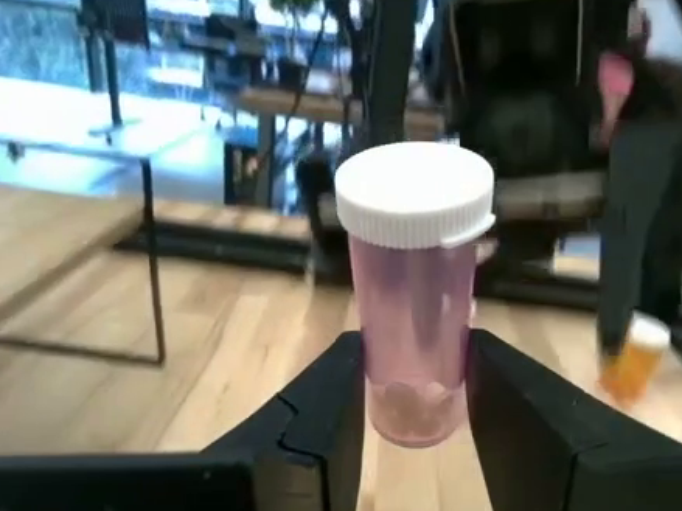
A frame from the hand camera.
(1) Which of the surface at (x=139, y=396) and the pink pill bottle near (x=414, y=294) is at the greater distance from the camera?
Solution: the surface at (x=139, y=396)
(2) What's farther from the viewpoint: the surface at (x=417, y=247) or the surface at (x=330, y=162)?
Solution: the surface at (x=330, y=162)
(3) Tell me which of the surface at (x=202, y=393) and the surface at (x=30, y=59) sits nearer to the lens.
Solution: the surface at (x=202, y=393)
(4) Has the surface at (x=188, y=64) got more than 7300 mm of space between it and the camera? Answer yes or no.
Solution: no
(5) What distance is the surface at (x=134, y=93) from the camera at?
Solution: ~3926 mm
